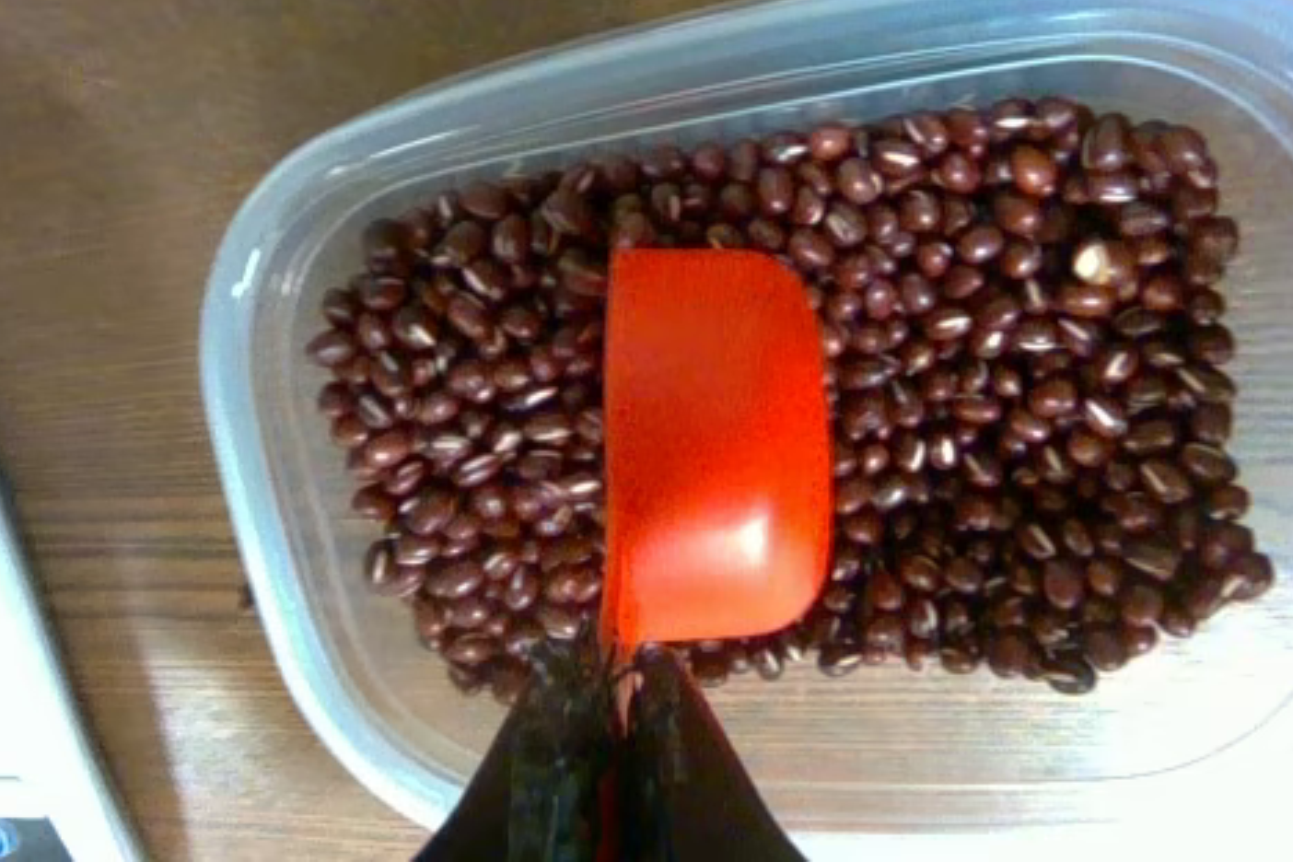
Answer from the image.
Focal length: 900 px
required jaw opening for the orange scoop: 2.7 centimeters
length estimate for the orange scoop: 4.8 centimeters
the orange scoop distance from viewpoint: 10.4 centimeters
